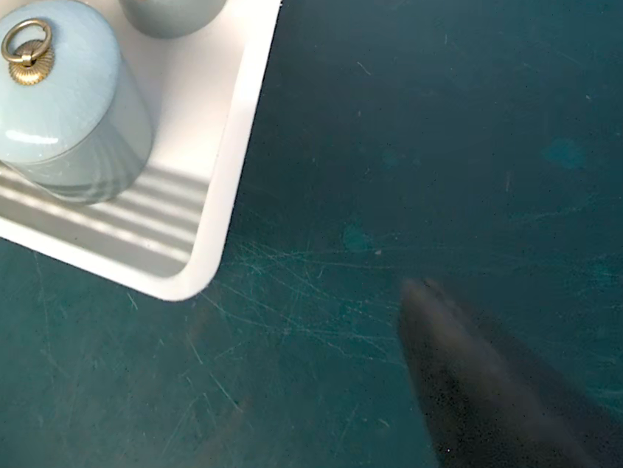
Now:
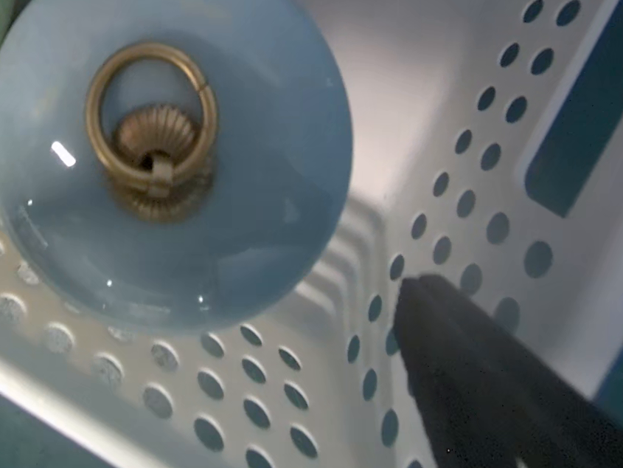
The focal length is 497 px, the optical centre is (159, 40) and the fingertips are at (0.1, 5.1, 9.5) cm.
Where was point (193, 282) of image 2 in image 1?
[47, 108]
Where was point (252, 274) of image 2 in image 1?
[73, 103]
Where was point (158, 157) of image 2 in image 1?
[28, 55]
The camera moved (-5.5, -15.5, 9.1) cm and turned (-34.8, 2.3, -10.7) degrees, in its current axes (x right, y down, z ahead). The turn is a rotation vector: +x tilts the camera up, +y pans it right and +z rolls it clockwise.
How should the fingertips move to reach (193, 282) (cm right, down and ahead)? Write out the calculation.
Same point in image 1: (47, 108)
Lens distortion: small
Corrected for the turn = (47, 108) rotated by (34.8, -2.3, 10.7) degrees = (29, -242)
Disparity in y = -242 - 282 = -524 px
Pixels from centre = -242 - 40 = -282 px
Depth = (focal length * move down - pixels from centre * move ahead) / disparity = (497 * (-15.5) - (-282) * 9.1) / (-524) = (-7703.5 - (-2566.2)) / (-524) = -5137.3 / (-524) = 9.8 cm
Right of the camera ~ 0.7 cm
Down from the camera ~ 4.4 cm
Offset = (right, down, depth) - fingertips = (0.7, 4.4, 9.8) - (0.1, 5.1, 9.5) = (0.6, -0.7, 0.3) cm
Is that point where the fingertips would close? maybe
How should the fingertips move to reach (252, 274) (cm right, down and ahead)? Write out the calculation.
Same point in image 1: (73, 103)
Lens distortion: small
Corrected for the turn = (73, 103) rotated by (34.8, -2.3, 10.7) degrees = (59, -242)
Disparity in y = -242 - 274 = -516 px
Pixels from centre = -242 - 40 = -282 px
Depth = (focal length * move down - pixels from centre * move ahead) / disparity = (497 * (-15.5) - (-282) * 9.1) / (-516) = (-7703.5 - (-2566.2)) / (-516) = -5137.3 / (-516) = 10.0 cm
Right of the camera ~ 1.9 cm
Down from the camera ~ 4.4 cm
Offset = (right, down, depth) - fingertips = (1.9, 4.4, 10.0) - (0.1, 5.1, 9.5) = (1.8, -0.7, 0.5) cm
Is that point where the fingertips would close? maybe
